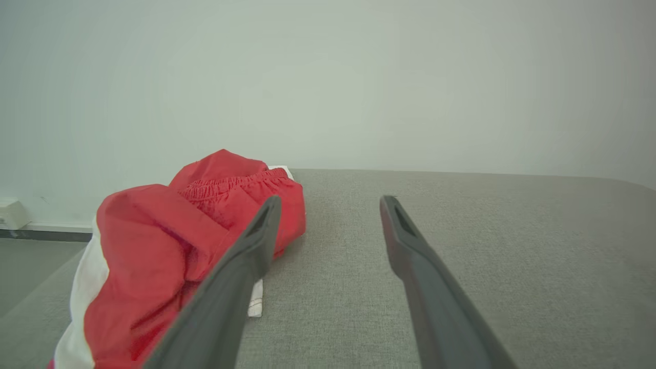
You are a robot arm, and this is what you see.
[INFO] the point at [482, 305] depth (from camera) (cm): 22.7
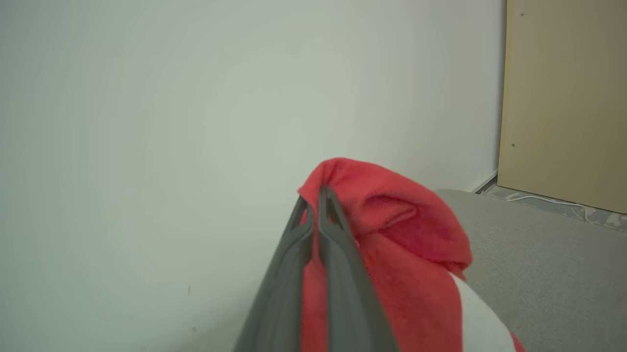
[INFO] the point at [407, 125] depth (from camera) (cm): 67.3
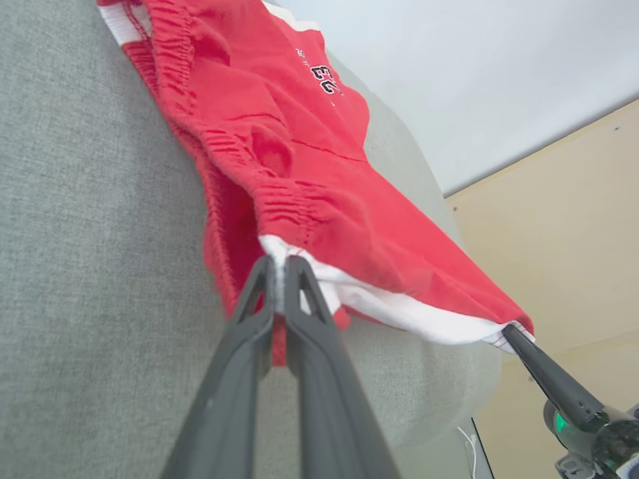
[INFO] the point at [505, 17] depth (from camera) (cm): 71.8
